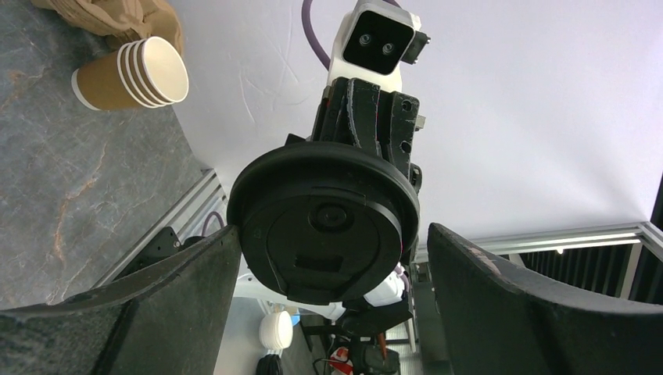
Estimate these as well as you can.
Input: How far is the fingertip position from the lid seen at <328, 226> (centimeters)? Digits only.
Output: 0.7
